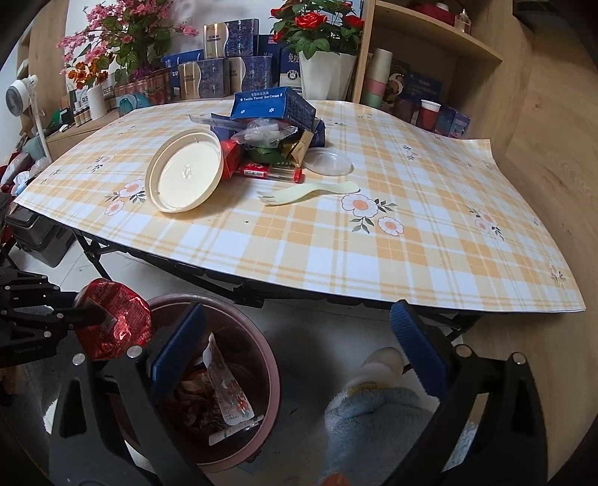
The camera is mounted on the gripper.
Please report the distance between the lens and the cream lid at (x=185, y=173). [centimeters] Roughly 20.6 cm.
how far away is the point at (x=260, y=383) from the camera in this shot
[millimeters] Roughly 310 mm.
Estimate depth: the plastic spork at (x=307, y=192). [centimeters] Roughly 22.7 cm.
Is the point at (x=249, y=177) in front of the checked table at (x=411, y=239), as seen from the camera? No.
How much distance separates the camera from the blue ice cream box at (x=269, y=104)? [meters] Roughly 0.226 m.
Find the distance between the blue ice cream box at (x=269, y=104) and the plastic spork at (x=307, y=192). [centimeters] Roughly 11.2 cm.
